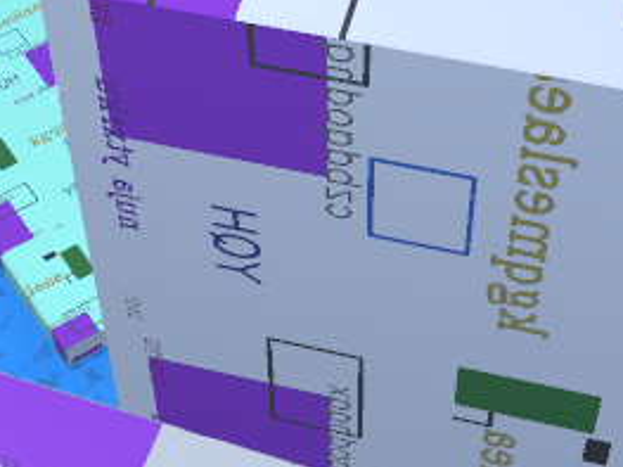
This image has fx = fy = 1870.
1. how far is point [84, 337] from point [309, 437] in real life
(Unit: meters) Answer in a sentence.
Point [309, 437] and point [84, 337] sit about 0.161 meters from each other.
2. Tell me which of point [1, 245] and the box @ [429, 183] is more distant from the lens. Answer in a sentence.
In this photo, of point [1, 245] and the box @ [429, 183], the more distant one is point [1, 245].
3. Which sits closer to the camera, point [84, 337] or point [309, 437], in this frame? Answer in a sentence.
For point [84, 337] versus point [309, 437], closer to the camera is point [309, 437].
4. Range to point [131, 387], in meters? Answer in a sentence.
In this image, the depth of point [131, 387] is roughly 0.612 meters.
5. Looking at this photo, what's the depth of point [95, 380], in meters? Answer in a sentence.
From the lens, point [95, 380] is about 0.742 meters away.
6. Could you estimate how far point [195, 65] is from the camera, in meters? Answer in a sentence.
The depth of point [195, 65] is 0.468 meters.
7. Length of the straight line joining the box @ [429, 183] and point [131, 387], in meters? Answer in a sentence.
The box @ [429, 183] and point [131, 387] are 0.169 meters apart.
